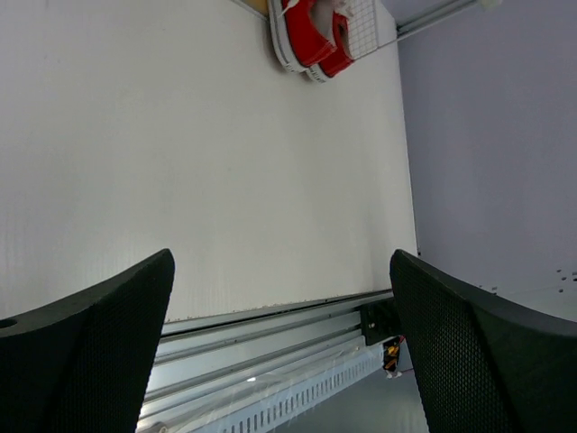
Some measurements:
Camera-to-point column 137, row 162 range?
Roughly 33.7 centimeters.
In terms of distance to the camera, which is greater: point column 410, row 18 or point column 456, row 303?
Point column 410, row 18 is the more distant one.
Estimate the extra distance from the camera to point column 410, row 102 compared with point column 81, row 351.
92.0 centimeters.
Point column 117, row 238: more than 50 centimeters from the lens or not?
No.
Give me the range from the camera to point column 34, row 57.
About 28.2 centimeters.
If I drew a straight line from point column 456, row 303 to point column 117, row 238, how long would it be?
That's roughly 29.5 centimeters.
